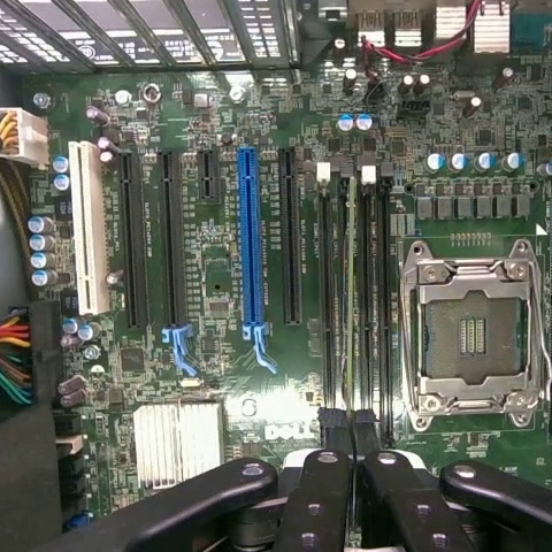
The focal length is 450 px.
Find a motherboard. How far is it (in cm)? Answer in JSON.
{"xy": [392, 240], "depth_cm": 24.1}
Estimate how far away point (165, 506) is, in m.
0.085
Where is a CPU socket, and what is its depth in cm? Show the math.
Position in the image: (474, 353)
Opposite edges: (473, 258), (478, 412)
Apparent size = √((478 − 473)² + (412 − 258)²) = 154 px
True size ≈ 8.3 cm
Depth = focal length × true size ÷ apparent size = 450 × 8.3 ÷ 154 = 24.3 cm
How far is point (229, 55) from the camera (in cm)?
21.9
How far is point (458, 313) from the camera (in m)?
0.241
